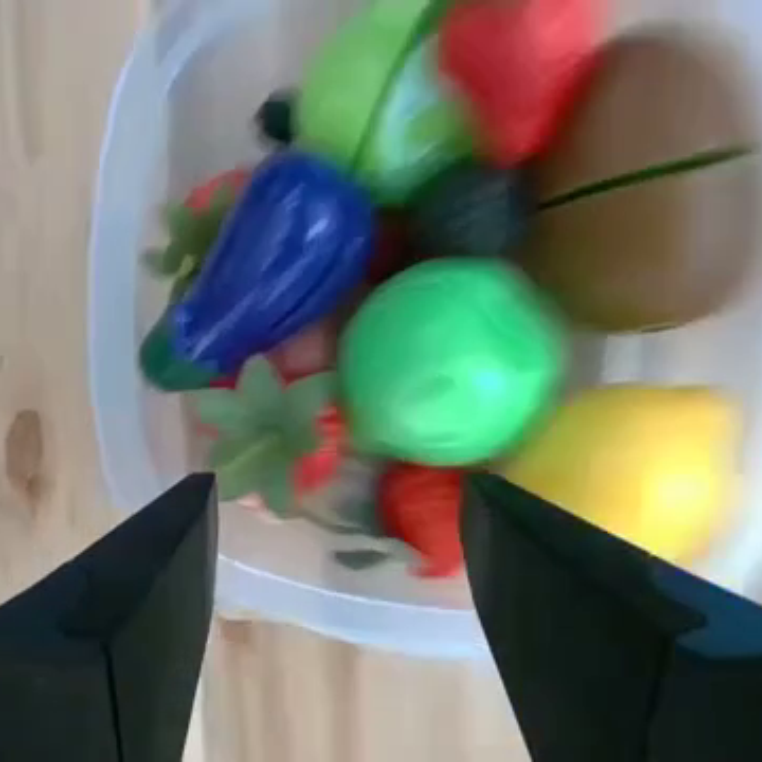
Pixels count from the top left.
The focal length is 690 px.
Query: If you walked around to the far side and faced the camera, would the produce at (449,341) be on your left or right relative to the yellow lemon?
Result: Right.
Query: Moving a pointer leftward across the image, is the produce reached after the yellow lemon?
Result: Yes.
